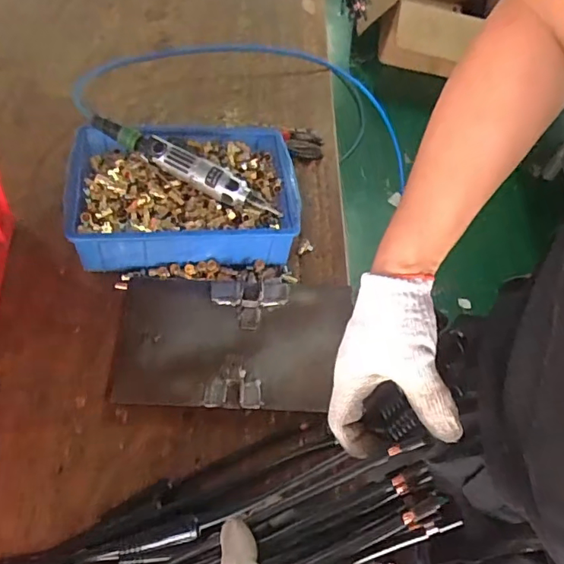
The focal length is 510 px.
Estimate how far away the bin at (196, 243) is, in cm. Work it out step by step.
Edge pixels: (62, 198), (301, 198)
Physical size ≈ 33.4 cm
Size in pixels = 301 − 62 = 239 px
Distance from the camera = focal length × physical size ÷ size in pixels = 510 × 33.4 ÷ 239 = 71.3 cm
